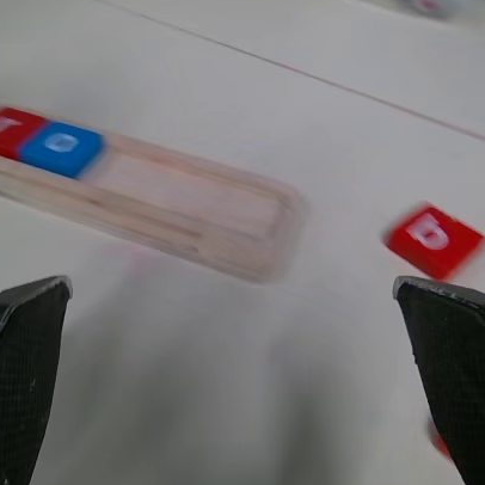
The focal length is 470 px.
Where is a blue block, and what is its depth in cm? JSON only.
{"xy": [61, 148], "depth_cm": 23.5}
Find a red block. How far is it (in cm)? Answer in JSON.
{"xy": [430, 239], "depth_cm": 20.7}
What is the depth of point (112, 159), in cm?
24.0
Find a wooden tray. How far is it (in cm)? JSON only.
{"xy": [218, 215], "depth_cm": 21.8}
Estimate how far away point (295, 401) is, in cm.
15.5
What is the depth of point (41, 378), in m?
0.09
